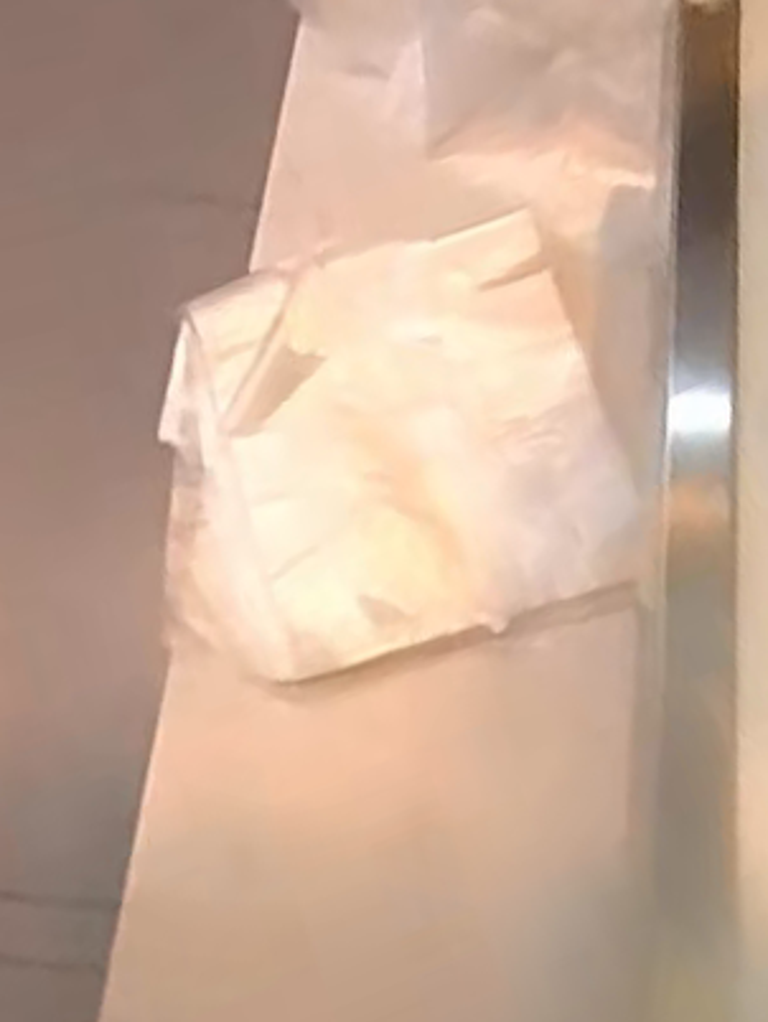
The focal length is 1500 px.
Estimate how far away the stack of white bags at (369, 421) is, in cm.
71.5
